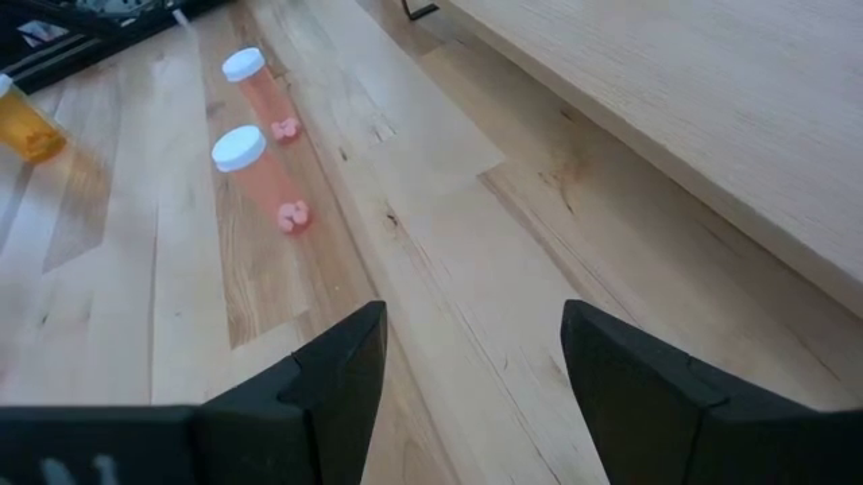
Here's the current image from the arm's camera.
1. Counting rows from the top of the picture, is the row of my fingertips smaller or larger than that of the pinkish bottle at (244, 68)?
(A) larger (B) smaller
(A) larger
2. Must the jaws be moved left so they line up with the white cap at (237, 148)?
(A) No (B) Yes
(B) Yes
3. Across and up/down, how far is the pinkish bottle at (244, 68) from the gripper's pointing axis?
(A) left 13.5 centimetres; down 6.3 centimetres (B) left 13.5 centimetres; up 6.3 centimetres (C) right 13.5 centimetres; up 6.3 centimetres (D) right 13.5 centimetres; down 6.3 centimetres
(B) left 13.5 centimetres; up 6.3 centimetres
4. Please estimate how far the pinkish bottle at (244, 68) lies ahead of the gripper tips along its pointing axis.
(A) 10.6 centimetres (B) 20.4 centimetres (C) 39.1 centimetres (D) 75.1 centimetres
(B) 20.4 centimetres
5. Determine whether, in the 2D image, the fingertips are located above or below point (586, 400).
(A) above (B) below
(A) above
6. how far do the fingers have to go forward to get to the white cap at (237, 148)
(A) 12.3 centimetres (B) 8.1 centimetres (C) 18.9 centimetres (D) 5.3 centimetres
(A) 12.3 centimetres
